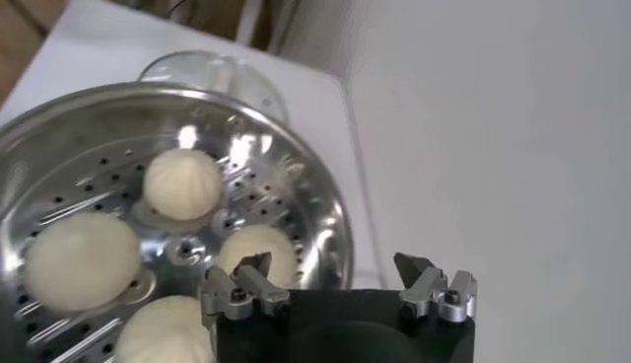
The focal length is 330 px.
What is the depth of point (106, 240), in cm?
25.2
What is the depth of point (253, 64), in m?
0.758
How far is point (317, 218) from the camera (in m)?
0.349
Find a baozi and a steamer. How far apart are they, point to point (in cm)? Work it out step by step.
Baozi: at (182, 184), depth ≈ 31.1 cm
Steamer: at (325, 211), depth ≈ 33.9 cm
Gap in the image plane ≈ 14.0 cm
Depth gap = 33.9 − 31.1 = 2.8 cm
Total distance = √(gap in the image plane² + depth gap²) = √(14.0² + 2.8²) = 14.3 cm
